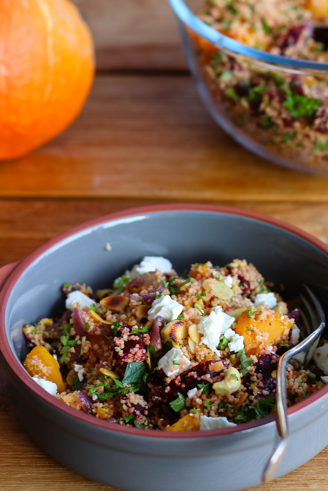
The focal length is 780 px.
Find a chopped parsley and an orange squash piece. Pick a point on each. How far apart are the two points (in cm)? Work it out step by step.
Chopped parsley: pixel (300, 104), depth: about 67.9 cm
Orange squash piece: pixel (262, 329), depth: about 49.0 cm
Offset in the image plane: about 18.6 cm
Depth offset = 67.9 - 49.0 = 18.9 cm
Straight-line distance = sqrt(offset in the image plane^2 + depth offset^2) = sqrt(18.6^2 + 18.9^2) = 26.5 cm
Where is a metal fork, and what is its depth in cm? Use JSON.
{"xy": [297, 361], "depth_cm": 49.3}
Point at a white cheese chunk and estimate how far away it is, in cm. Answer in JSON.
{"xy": [214, 327], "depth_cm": 47.8}
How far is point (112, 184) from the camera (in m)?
0.752
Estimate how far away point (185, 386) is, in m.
0.463
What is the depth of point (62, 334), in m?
0.530
